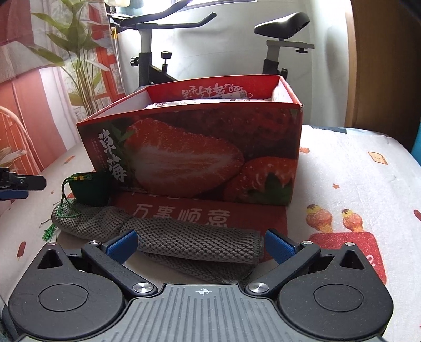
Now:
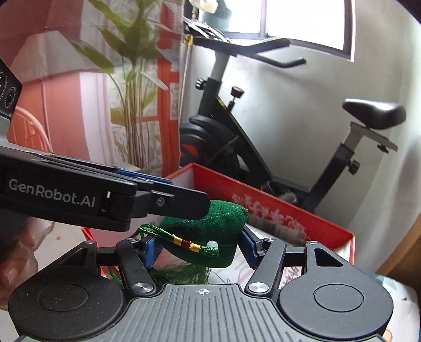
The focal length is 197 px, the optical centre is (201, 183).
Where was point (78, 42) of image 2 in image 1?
[34, 46]
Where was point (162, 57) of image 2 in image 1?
[98, 45]
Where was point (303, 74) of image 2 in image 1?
[218, 26]
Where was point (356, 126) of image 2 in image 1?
[271, 41]
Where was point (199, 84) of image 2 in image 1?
[133, 61]
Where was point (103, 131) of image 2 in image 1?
[67, 114]
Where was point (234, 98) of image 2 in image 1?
[165, 60]
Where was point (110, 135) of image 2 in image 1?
[74, 116]
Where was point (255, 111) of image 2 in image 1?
[188, 70]
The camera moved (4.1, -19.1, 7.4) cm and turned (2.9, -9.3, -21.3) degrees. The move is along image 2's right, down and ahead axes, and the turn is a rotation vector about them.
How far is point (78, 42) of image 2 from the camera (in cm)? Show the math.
In image 1: (34, 46)
Lens distortion: too large to triangulate
Depth ≈ 33.2 cm
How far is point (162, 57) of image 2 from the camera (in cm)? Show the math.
In image 1: (98, 45)
Lens distortion: too large to triangulate
Depth ≈ 57.6 cm
